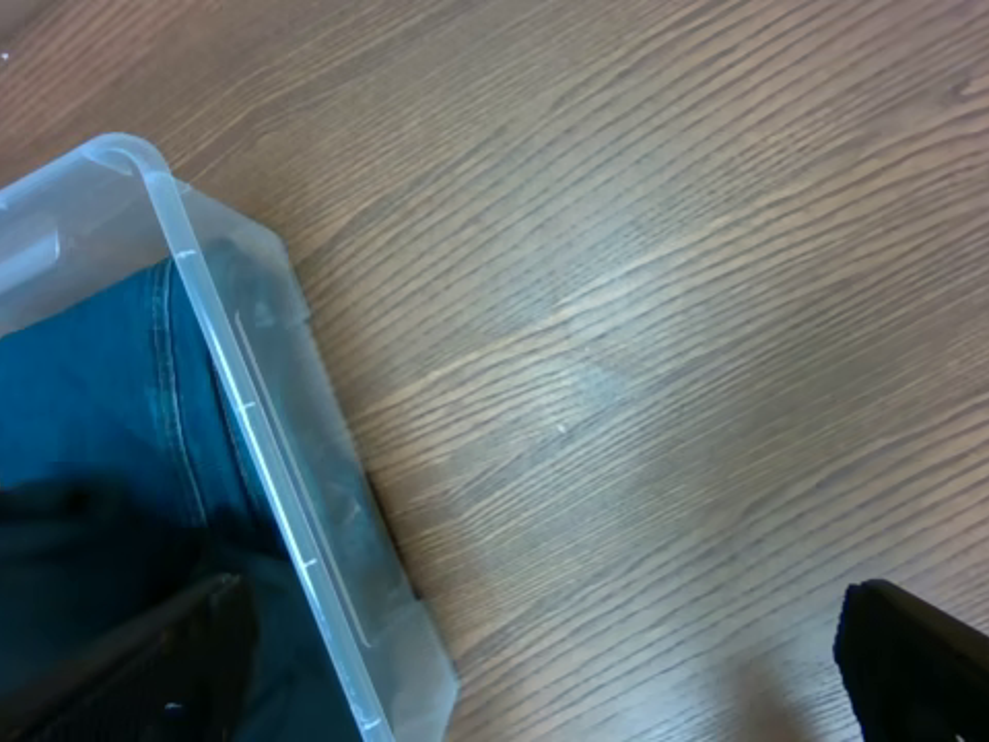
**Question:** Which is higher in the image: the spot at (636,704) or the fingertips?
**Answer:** The fingertips

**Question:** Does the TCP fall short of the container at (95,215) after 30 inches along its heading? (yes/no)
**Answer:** No

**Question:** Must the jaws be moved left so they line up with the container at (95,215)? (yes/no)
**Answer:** Yes

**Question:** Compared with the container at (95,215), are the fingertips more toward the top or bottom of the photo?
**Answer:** Bottom

